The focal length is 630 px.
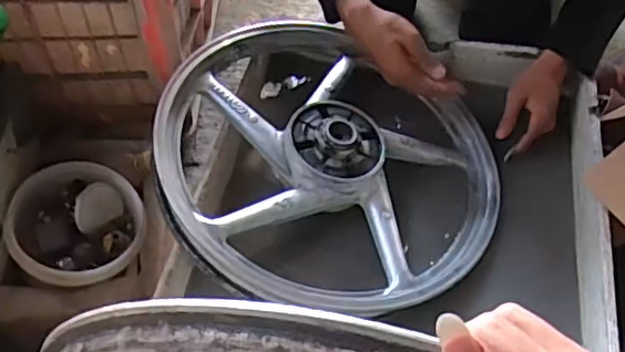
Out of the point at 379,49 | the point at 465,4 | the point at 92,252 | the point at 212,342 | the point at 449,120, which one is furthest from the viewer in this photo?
the point at 465,4

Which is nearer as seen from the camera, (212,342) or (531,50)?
(212,342)

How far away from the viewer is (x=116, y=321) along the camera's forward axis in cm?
34.3

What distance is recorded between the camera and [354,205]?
2.640 feet

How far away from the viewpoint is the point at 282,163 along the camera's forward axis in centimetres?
78.4

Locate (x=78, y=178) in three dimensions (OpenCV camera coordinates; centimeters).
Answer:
(-27.8, 0.3, 74.8)

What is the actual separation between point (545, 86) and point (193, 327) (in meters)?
0.676

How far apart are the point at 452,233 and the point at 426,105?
207 mm

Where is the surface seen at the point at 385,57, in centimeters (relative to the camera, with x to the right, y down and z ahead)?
(9.1, -15.0, 79.4)

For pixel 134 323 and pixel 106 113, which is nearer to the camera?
pixel 134 323

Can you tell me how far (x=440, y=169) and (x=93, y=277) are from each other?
0.453 m

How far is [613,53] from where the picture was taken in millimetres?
1011

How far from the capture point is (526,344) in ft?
0.881

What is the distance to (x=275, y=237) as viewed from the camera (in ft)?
2.616

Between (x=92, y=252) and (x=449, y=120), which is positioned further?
(x=449, y=120)

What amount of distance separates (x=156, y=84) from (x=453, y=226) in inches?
16.99

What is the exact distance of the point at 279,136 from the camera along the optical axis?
794 mm

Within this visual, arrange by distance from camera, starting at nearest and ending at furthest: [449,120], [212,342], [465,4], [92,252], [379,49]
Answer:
1. [212,342]
2. [92,252]
3. [379,49]
4. [449,120]
5. [465,4]

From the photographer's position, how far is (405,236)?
77.0cm

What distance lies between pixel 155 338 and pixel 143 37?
1.802 ft

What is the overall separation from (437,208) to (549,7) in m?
0.347

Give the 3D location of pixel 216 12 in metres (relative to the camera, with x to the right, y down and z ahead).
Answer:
(-0.178, -0.303, 1.169)

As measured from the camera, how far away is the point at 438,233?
0.781 metres
